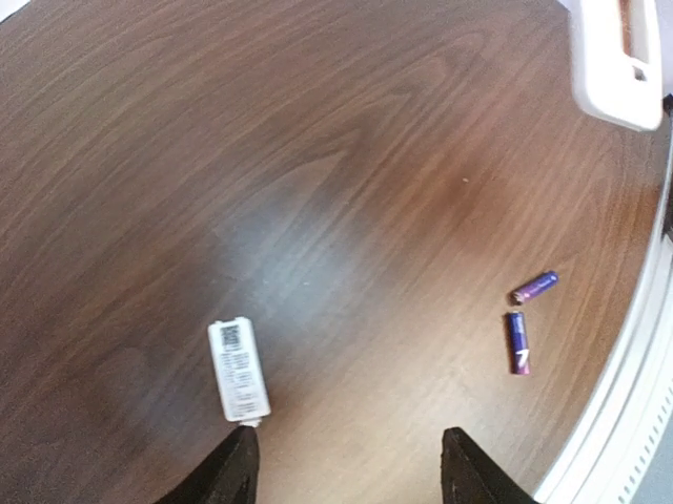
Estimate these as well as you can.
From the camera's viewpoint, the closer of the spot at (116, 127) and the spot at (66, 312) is the spot at (66, 312).
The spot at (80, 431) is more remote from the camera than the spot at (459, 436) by 7.5 cm.
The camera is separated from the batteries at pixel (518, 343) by 21.4 cm.
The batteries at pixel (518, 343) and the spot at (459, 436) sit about 15.7 cm from each other.
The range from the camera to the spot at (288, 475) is 17.7 cm.
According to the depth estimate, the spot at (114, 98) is 21.1 cm from the camera.
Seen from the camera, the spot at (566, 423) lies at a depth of 21.5 cm.
